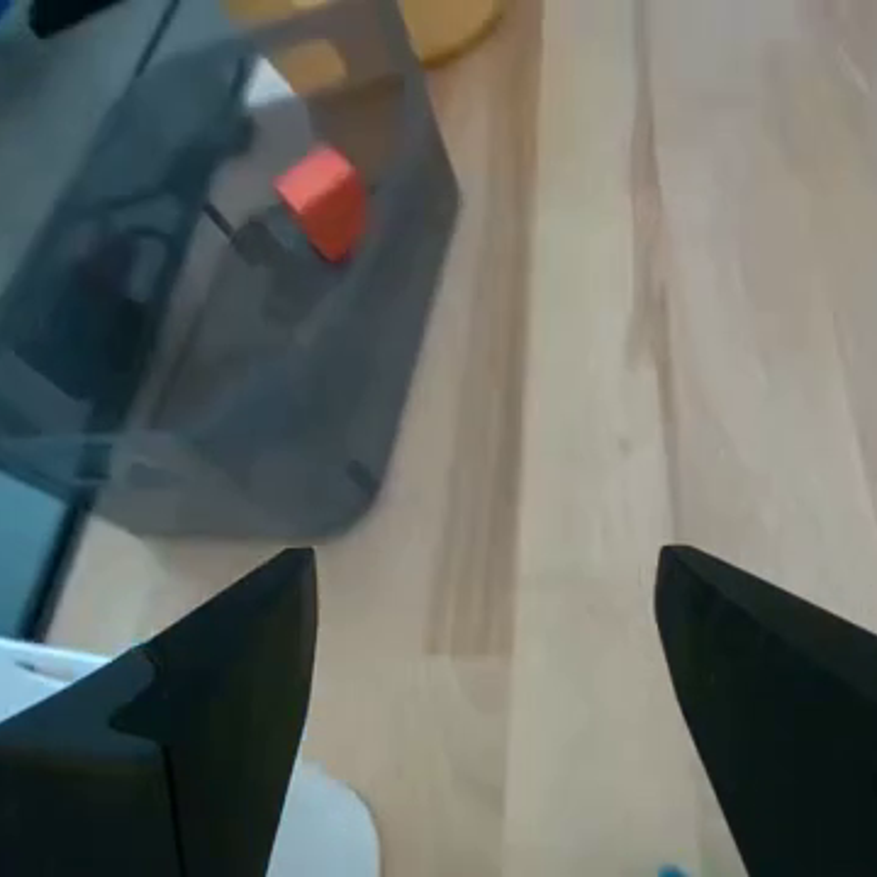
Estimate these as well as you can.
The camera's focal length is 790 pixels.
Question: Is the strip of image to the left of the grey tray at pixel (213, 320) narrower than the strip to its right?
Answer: Yes.

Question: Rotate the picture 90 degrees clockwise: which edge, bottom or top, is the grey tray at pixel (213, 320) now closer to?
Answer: Top.

